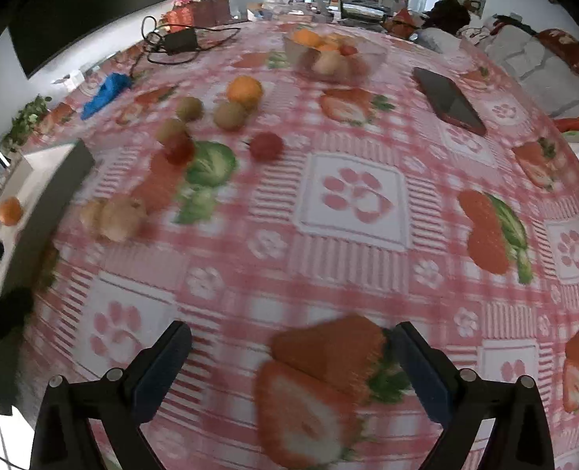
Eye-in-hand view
Please report the distance between the lens and the surface at <205, 191>. Tell me briefly. Answer: It's 15.7cm away.
Which is at a greater distance from the camera, the surface at <246, 391> or the surface at <199, 212>? Tell me briefly. Answer: the surface at <199, 212>
Give me the depth of the surface at <191, 79>. Tell me briefly. Answer: It's 25.9cm away.
How much farther off is the surface at <420, 230> than the surface at <246, 450>? Tell me briefly. Answer: By about 6.1cm.
